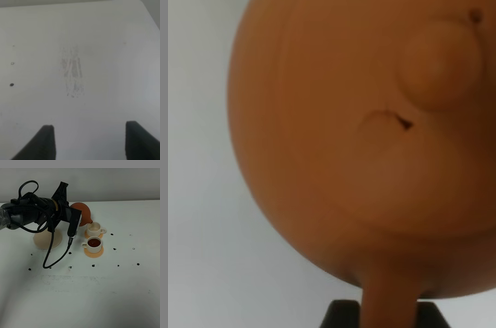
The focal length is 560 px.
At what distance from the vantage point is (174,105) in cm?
28.7

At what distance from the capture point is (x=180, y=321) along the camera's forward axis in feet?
1.031

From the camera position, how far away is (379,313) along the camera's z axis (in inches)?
3.74

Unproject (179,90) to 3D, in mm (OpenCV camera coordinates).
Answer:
(-75, -37, 286)

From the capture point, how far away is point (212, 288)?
1.013 ft

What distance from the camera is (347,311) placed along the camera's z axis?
0.313ft

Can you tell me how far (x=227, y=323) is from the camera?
0.313 m

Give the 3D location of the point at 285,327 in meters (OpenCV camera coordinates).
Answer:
(-0.026, 0.091, 0.314)

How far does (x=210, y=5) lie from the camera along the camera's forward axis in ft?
0.914

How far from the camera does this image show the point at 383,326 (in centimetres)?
9.5

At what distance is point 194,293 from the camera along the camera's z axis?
310 mm
